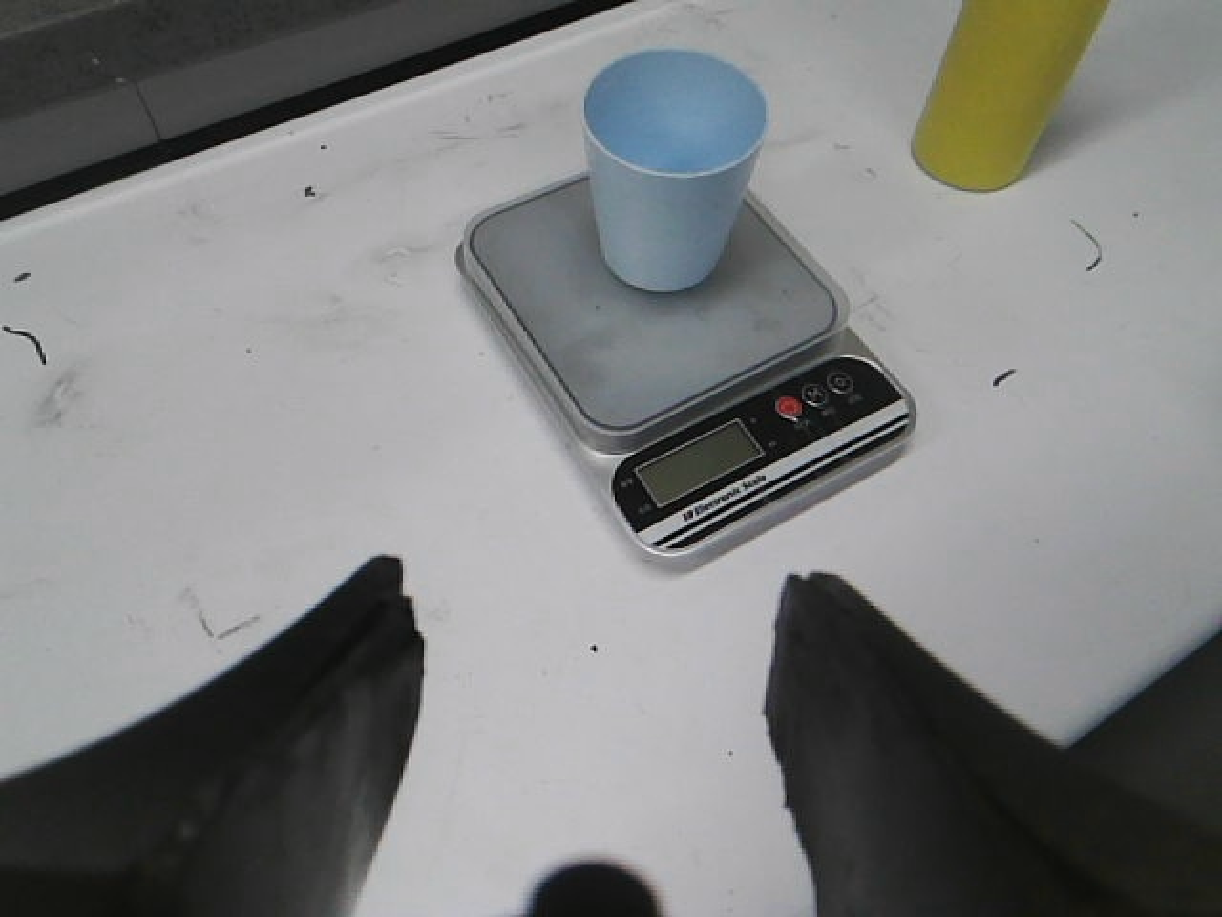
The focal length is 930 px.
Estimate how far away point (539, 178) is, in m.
0.524
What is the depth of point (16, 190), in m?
0.499
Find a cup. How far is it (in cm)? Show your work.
Pixel: (676, 119)
Endpoints: (675, 50), (675, 289)
Size in pixels = 289 - 50 = 239 px
True size ≈ 10.0 cm
Depth = focal length · true size / size in pixels = 930 · 10.0 / 239 = 38.9 cm
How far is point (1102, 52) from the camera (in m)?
0.599
